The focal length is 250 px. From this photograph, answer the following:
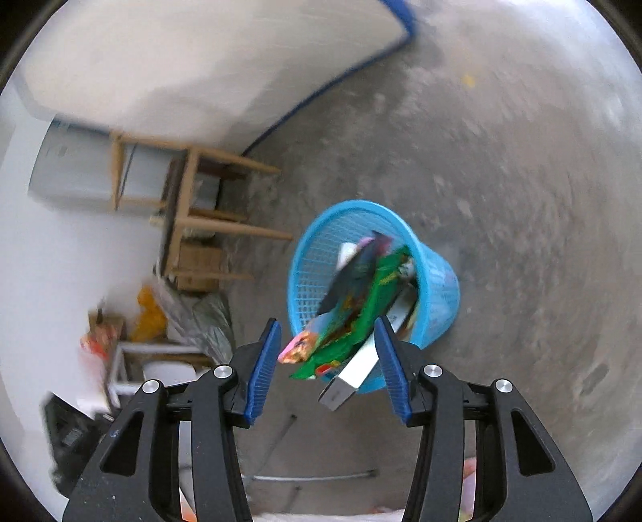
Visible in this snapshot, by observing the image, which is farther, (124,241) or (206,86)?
(124,241)

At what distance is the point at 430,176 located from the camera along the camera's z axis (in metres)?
0.452

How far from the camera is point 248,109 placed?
3.010ft

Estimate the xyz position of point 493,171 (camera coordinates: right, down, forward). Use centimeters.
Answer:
(30.1, -16.5, 34.9)

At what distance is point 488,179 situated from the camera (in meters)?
0.358

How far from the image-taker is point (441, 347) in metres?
0.404

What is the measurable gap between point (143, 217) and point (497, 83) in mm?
2441

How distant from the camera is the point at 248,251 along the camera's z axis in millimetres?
1060

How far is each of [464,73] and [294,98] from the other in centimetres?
69.5

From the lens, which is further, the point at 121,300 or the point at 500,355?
the point at 121,300

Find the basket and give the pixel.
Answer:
[437, 296]

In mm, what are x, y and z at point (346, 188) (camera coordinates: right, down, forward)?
(51, -197, 632)

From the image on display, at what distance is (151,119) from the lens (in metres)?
0.905

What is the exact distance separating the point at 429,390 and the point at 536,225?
0.391 metres

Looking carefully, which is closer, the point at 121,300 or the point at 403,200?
the point at 403,200

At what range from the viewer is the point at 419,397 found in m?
0.069

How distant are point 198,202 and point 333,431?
155.2cm

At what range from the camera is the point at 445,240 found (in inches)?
16.58
